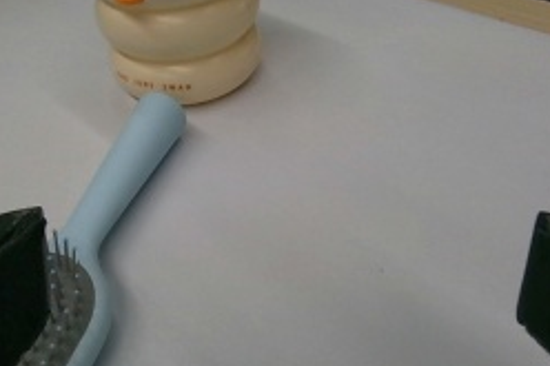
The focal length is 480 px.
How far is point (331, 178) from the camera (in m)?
0.254
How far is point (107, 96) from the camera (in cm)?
32.9
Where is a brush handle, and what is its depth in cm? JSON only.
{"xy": [154, 125], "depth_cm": 26.5}
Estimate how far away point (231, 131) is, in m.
0.289
